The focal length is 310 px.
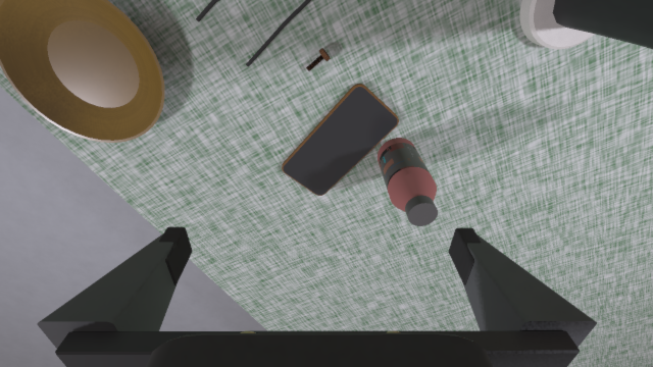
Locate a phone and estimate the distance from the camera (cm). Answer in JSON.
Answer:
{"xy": [340, 140], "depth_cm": 39.8}

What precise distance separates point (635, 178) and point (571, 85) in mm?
203

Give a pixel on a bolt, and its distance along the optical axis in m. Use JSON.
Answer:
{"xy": [318, 59], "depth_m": 0.343}

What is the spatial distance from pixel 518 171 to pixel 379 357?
45.9 cm

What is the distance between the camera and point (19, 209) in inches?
51.66

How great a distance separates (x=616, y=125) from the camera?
40.5cm

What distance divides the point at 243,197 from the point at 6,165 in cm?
133.2

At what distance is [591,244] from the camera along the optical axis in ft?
1.712

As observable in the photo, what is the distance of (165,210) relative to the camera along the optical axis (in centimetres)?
46.4

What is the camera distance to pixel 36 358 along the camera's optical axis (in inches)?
76.38

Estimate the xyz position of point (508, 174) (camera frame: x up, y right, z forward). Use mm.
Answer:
(12, 257, 443)

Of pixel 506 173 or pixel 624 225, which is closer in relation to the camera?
pixel 506 173

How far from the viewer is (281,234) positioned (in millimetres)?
496

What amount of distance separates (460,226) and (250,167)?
13.18 inches

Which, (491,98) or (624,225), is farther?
(624,225)

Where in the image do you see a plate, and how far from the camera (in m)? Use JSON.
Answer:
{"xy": [82, 66], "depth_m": 0.347}

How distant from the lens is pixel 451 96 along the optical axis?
37.8 centimetres

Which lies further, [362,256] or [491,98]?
[362,256]

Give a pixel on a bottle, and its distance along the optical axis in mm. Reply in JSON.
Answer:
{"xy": [408, 180], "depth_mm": 331}

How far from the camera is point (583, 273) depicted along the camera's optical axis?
22.15 inches

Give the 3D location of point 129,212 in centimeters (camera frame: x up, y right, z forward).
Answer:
(-12.4, -84.0, 133.4)
